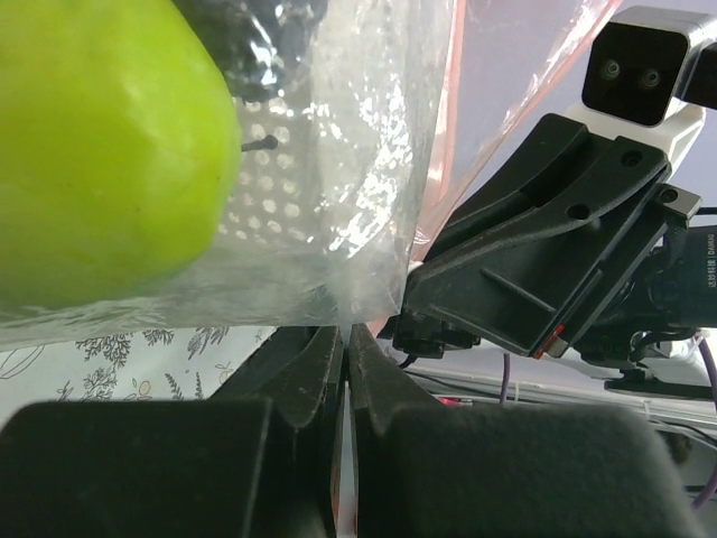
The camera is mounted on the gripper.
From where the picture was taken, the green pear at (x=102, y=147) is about 6.3 cm away.
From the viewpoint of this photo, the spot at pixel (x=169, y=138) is 6.7 cm away.
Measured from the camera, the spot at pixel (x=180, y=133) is 6.9 cm away.
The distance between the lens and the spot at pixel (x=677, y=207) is 17.9 cm.
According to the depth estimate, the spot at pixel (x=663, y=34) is 18.1 cm from the camera.
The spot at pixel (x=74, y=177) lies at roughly 6.4 cm from the camera.
